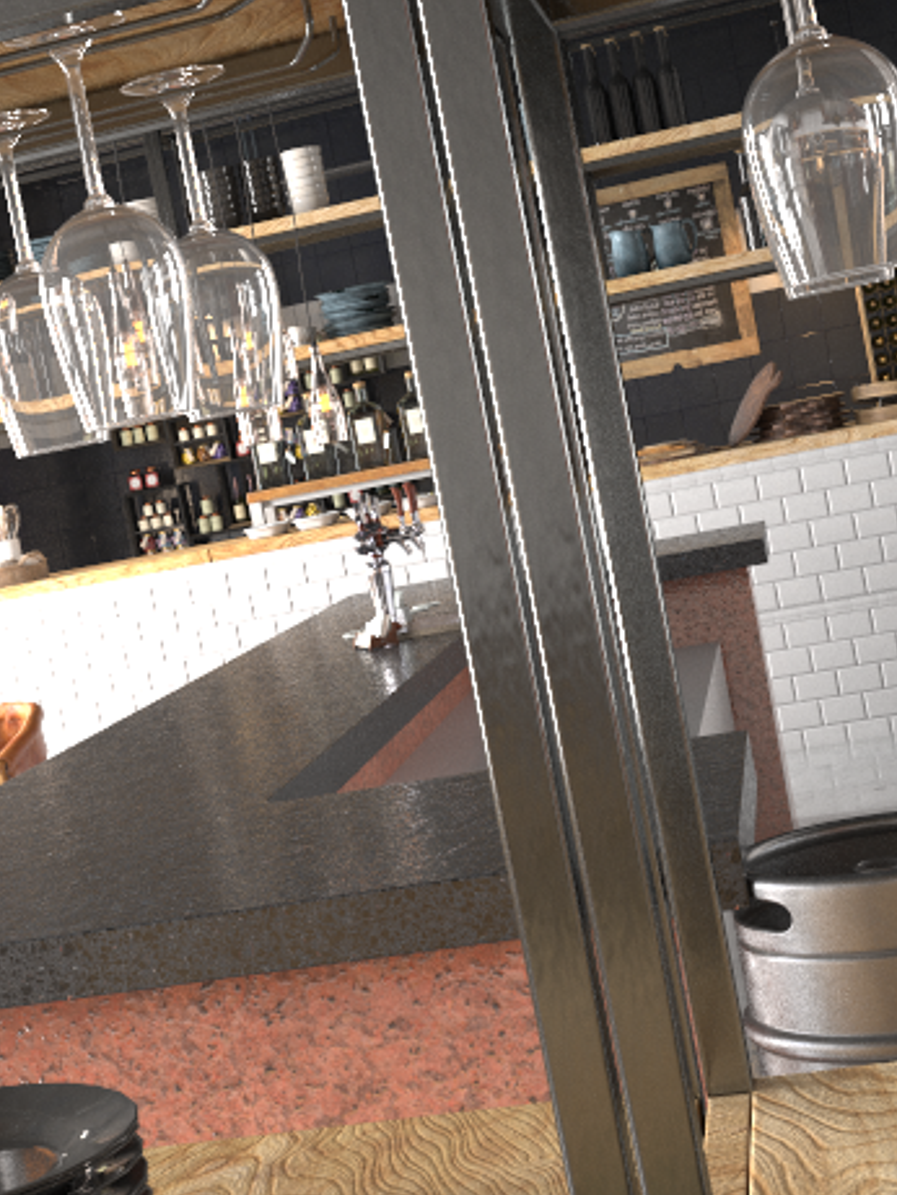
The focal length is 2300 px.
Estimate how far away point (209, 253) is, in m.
1.77
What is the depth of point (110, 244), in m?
1.49
